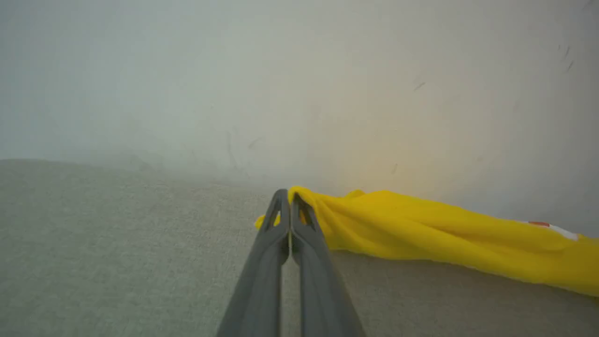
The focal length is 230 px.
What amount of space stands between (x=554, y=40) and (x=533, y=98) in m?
0.071

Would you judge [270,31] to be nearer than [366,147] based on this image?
Yes

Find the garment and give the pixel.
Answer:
[421, 229]

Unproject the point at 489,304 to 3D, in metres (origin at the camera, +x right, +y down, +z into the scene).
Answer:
(0.171, 0.128, 0.199)

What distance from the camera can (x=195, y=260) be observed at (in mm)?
181

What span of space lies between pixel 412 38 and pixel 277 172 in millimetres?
273

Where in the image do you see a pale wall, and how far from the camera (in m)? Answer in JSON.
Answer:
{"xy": [234, 70], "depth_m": 0.311}

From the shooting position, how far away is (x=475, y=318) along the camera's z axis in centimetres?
18.4

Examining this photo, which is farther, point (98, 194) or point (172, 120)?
point (172, 120)

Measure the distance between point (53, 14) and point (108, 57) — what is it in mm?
83

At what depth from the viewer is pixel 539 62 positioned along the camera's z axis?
27.5cm

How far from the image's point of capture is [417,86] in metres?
0.302

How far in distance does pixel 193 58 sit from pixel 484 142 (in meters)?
0.433

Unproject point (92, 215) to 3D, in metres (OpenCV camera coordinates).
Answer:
(-0.183, 0.048, 0.199)

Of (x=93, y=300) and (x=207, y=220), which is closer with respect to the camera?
(x=93, y=300)

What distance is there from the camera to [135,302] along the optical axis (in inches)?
5.78

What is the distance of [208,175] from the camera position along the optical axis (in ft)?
1.384

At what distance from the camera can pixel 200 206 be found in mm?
235

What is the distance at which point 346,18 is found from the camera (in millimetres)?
265
